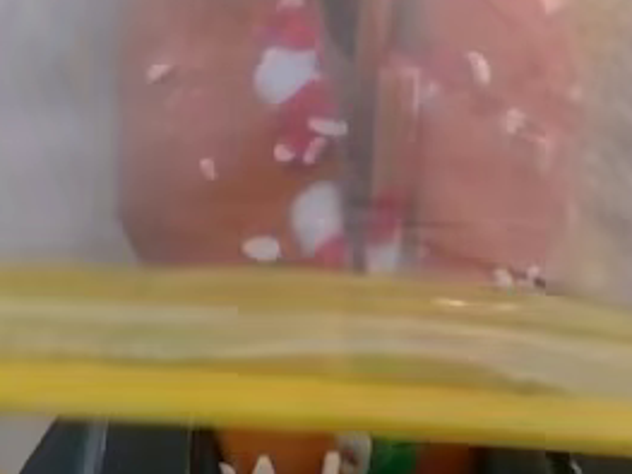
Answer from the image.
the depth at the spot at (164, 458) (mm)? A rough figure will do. 65
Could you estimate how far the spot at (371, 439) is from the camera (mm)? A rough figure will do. 67
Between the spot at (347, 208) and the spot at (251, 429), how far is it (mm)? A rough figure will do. 17
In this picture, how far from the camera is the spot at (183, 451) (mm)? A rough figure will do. 65
